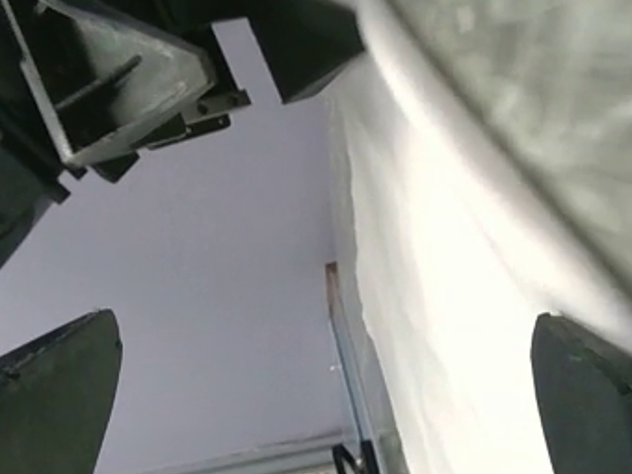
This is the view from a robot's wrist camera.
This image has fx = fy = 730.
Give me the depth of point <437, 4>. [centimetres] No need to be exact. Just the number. 22
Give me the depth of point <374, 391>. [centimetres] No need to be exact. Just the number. 55
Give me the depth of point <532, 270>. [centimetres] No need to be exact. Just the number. 16
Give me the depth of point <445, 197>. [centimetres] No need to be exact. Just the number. 25
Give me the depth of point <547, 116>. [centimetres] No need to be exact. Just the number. 15
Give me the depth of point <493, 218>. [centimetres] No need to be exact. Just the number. 17
